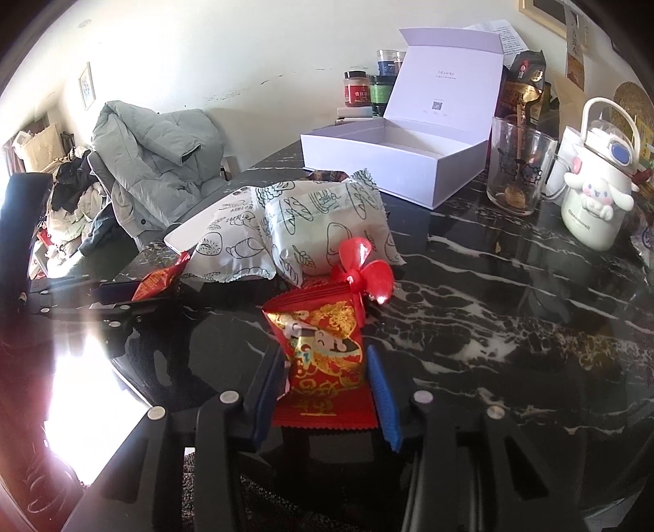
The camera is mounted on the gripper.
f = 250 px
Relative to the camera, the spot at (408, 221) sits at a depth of 9 in.
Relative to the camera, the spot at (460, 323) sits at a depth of 6 in.
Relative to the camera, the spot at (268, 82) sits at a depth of 24 in.
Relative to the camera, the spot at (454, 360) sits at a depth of 5 in.
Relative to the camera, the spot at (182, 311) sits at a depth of 7 in.
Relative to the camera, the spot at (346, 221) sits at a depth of 7 in.
